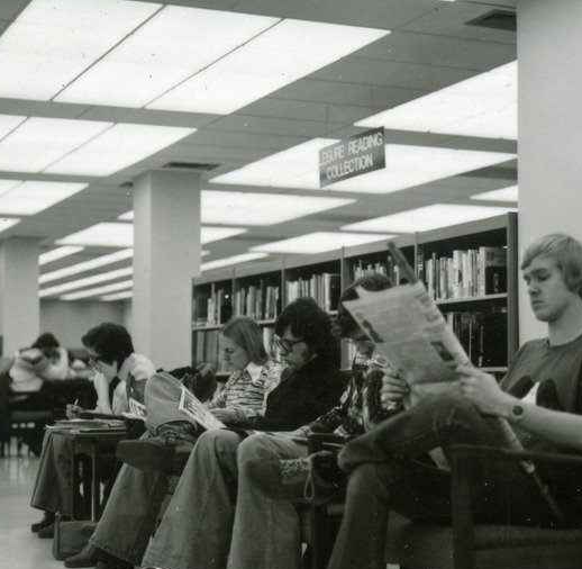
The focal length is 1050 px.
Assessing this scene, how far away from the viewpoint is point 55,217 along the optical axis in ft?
41.2

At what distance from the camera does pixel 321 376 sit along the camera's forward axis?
3.60 m

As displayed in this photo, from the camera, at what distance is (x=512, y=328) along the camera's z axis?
501 cm

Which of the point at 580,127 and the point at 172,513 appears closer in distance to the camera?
the point at 172,513

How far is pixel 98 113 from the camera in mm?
7588

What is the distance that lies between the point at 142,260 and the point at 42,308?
16.5 meters

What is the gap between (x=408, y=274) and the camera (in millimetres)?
2325

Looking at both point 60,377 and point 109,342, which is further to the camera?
point 60,377

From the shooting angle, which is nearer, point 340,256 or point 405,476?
point 405,476

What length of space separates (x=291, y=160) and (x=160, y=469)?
5.94 meters

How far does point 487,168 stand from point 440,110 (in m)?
2.24

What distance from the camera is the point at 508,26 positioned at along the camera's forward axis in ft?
18.7

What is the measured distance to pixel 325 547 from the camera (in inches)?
123

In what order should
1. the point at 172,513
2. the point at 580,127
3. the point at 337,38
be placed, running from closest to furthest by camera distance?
1. the point at 172,513
2. the point at 580,127
3. the point at 337,38

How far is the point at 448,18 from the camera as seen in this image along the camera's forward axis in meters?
5.61

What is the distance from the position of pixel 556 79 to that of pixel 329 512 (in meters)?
2.72

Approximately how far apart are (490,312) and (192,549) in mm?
2783

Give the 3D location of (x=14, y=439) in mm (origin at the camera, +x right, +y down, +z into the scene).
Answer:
(-3496, 1957, 13455)

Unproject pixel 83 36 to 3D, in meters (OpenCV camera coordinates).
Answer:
(-1.13, -1.35, 5.93)

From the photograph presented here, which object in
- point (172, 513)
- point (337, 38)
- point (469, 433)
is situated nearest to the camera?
point (469, 433)

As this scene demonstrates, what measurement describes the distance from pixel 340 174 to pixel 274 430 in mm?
3160

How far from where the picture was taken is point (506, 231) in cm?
530

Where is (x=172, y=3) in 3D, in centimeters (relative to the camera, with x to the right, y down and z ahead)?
(-59, -140, 539)
